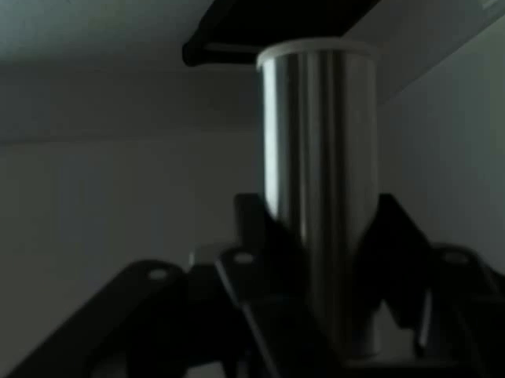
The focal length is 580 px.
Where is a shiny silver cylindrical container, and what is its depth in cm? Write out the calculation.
Pixel: (319, 114)
Edges: (266, 202), (380, 198)
Apparent size = √((380 - 266)² + (202 - 198)²) = 114 px
Real size ≈ 2.9 cm
Depth = focal length · real size / apparent size = 580 · 2.9 / 114 = 14.8 cm
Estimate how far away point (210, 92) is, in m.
0.907
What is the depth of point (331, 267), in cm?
14.1
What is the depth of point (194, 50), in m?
0.799
